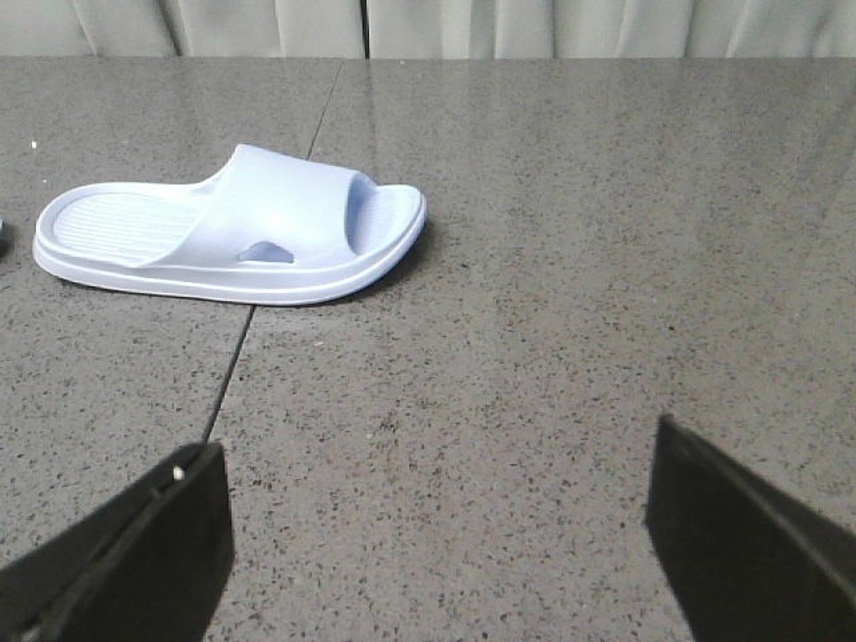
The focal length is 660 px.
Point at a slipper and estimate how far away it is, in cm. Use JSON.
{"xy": [281, 230], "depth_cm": 37.4}
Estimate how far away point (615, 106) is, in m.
0.590
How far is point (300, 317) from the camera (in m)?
0.377
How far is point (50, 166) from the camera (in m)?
0.516
